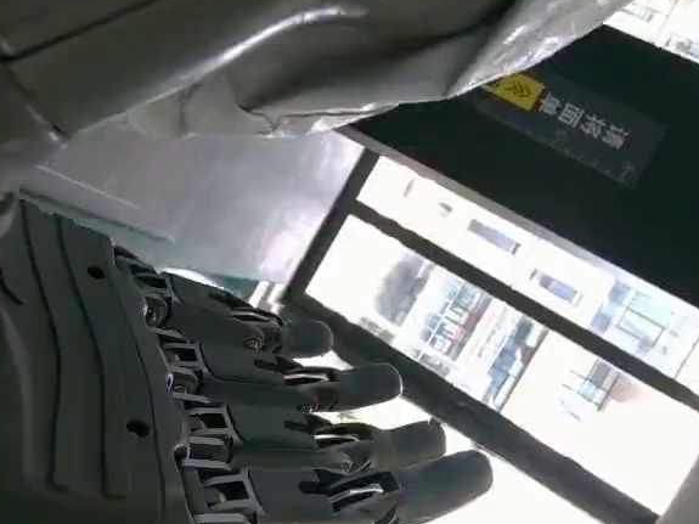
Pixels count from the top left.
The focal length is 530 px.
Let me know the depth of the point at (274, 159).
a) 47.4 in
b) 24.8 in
b) 24.8 in
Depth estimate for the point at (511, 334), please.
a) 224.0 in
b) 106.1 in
b) 106.1 in
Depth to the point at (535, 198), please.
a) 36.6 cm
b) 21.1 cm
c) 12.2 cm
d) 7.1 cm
a) 36.6 cm
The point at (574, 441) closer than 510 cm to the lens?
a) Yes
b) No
a) Yes
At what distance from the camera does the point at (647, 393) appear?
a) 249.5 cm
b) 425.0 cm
a) 249.5 cm
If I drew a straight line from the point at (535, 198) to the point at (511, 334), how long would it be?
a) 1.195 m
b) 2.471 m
b) 2.471 m
